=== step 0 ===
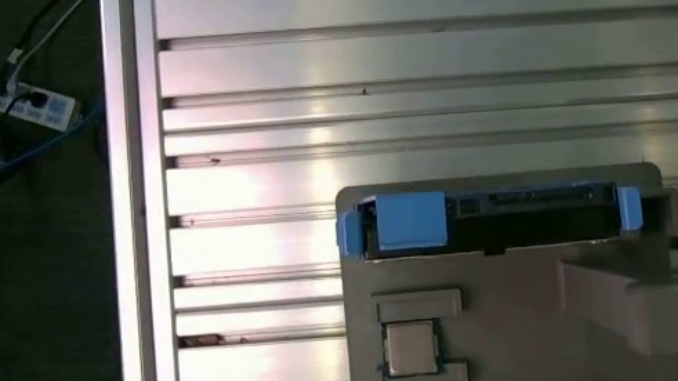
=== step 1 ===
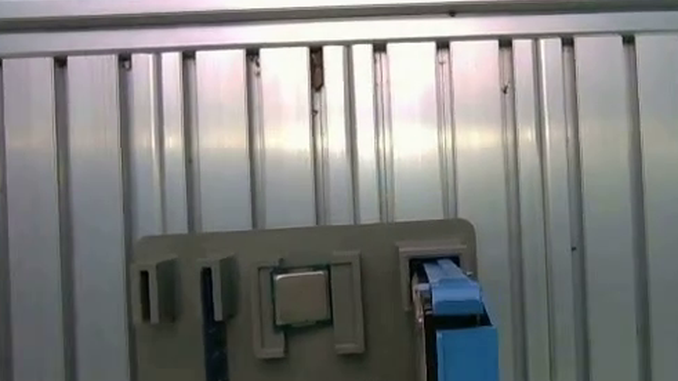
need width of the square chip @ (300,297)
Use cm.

Approximately 3.2 cm.

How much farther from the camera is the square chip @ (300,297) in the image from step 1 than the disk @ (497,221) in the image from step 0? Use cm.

11.0 cm.

